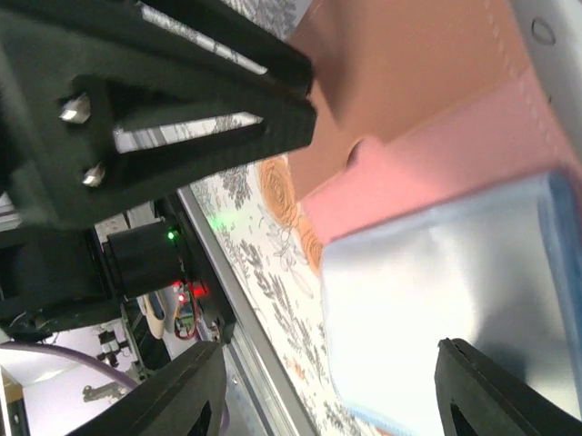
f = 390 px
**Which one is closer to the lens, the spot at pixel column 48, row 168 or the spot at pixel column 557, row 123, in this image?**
the spot at pixel column 557, row 123

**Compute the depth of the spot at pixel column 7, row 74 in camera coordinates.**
about 3.4 in

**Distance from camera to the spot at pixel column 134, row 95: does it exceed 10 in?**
no

